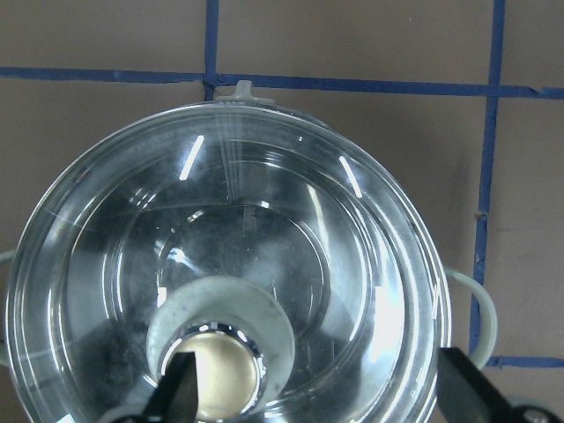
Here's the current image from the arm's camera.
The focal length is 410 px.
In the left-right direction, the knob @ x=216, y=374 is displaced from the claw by 4 cm left.
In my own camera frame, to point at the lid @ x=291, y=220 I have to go up.
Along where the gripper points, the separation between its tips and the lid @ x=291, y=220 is 15 cm.
